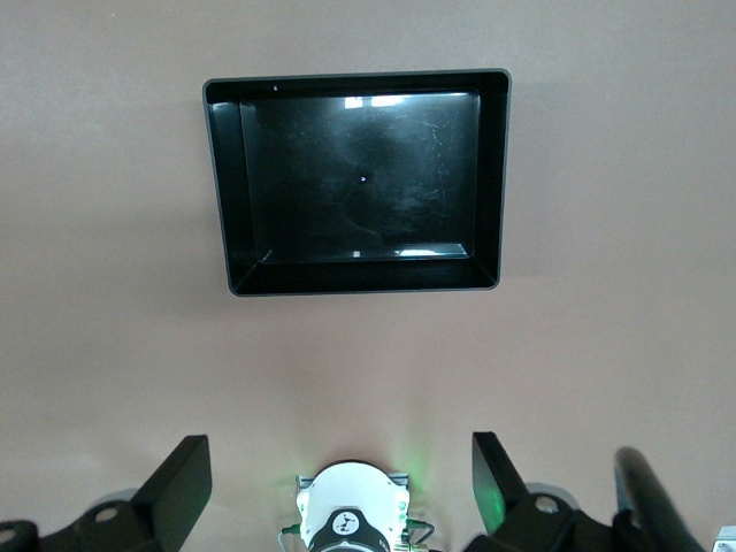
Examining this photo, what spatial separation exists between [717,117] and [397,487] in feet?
2.27

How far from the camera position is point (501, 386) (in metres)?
0.68

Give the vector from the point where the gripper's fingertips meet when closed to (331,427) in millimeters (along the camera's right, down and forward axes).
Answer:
(-52, 178, 544)

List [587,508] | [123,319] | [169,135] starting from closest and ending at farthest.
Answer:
[169,135] → [123,319] → [587,508]

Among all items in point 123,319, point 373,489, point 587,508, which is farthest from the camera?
point 587,508

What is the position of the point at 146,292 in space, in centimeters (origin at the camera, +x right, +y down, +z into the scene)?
(-32.5, 2.2, 64.2)

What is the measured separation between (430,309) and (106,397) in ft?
1.74

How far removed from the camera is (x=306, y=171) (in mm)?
582

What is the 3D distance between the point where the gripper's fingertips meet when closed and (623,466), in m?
0.14

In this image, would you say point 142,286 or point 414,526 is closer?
point 142,286

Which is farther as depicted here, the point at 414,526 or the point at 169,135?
the point at 414,526

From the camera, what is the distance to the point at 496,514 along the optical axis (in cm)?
12.0

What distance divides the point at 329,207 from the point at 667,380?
567mm

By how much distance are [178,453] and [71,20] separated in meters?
0.61

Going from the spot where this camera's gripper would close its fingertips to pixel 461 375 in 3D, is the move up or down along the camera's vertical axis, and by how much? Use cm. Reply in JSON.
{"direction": "down", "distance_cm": 8.8}

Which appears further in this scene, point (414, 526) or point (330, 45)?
point (414, 526)

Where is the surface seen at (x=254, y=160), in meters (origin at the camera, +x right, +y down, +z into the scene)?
(-0.151, -0.153, 0.578)

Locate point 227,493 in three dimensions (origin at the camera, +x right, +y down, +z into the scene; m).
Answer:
(-0.246, 0.371, 0.757)

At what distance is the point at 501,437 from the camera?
2.322 feet

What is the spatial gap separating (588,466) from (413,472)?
28.6cm

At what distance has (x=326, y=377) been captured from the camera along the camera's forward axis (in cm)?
67.9

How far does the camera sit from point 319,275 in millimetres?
574

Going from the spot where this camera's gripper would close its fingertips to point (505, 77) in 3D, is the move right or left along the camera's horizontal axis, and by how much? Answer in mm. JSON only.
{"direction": "right", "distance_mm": 149}

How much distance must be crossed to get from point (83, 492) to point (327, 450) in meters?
0.44

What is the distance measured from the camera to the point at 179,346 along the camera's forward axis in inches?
26.31

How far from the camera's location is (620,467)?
210 millimetres

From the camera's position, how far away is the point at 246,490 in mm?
753
